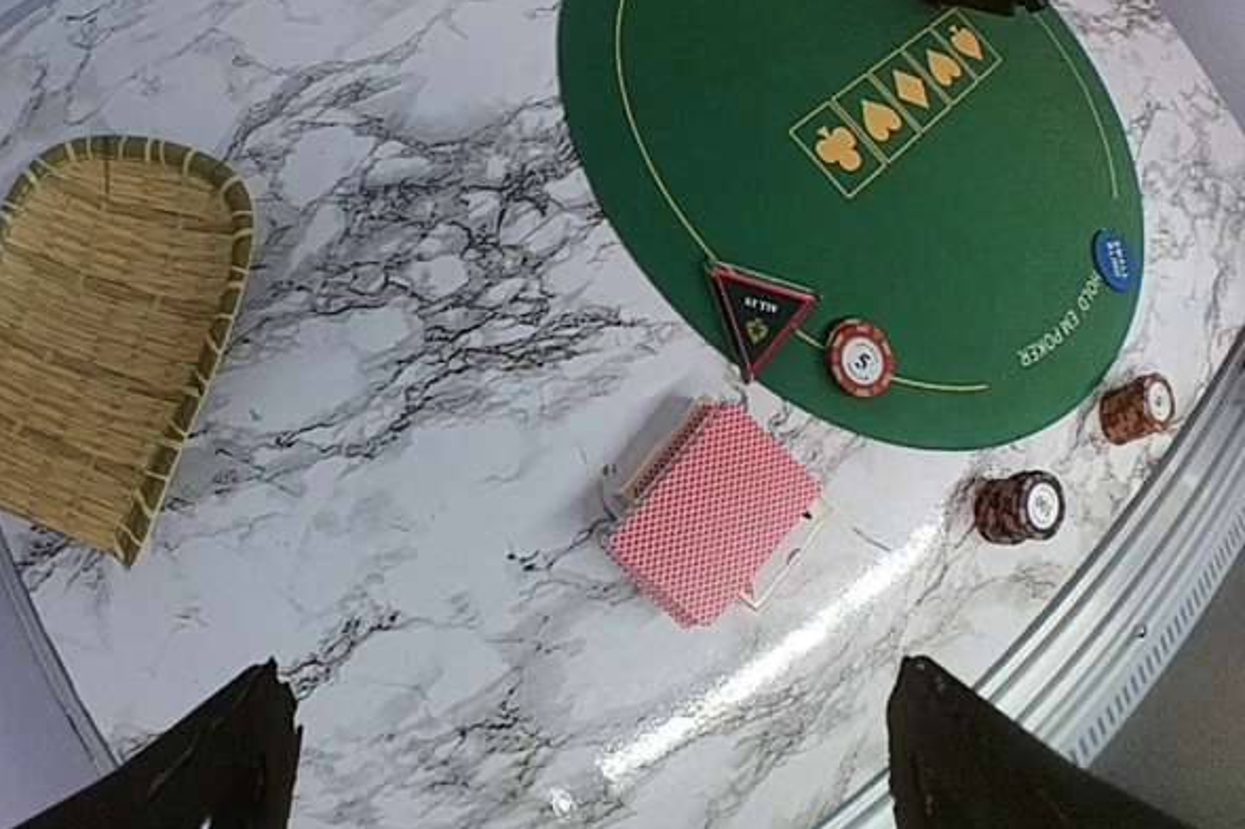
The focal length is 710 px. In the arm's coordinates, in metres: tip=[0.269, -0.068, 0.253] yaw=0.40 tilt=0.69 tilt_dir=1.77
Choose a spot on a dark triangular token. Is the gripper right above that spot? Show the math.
Dark triangular token: pixel (764, 309)
Spot straight below the gripper: (512, 578)
Gap right in the image ≈ 0.136 m
Gap up in the image ≈ 0.137 m
Image right, in the arm's axes = (cos(yaw), sin(yaw)) = (cos(0.40), sin(0.40)) = (0.921, 0.389)
Image up, in the arm's axes = (-sin(yaw), cos(yaw)) = (-0.389, 0.921)
Move = gap right * image right + gap up * image up = 0.136 * (0.921, 0.389) + 0.137 * (-0.389, 0.921) = (0.072, 0.179) m
New position = tip + move = (0.269, -0.068) + (0.072, 0.179) = (0.341, 0.111) m
Length of the move = sqrt(0.072^2 + 0.179^2) = 0.193 m
Lined up (within 0.02 m)? 0.193 >= 0.02, so no
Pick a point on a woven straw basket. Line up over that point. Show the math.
Woven straw basket: pixel (117, 254)
Spot straight below the gripper: (512, 578)
Gap right in the image ≈ -0.221 m
Gap up in the image ≈ 0.162 m
Image right, in the arm's axes = (cos(yaw), sin(yaw)) = (cos(0.40), sin(0.40)) = (0.921, 0.389)
Image up, in the arm's axes = (-sin(yaw), cos(yaw)) = (-0.389, 0.921)
Move = gap right * image right + gap up * image up = -0.221 * (0.921, 0.389) + 0.162 * (-0.389, 0.921) = (-0.267, 0.063) m
New position = tip + move = (0.269, -0.068) + (-0.267, 0.063) = (0.002, -0.005) m
Length of the move = sqrt((-0.267)^2 + 0.063^2) = 0.274 m
Lined up already (within 0.02 m)? 0.274 >= 0.02, so no
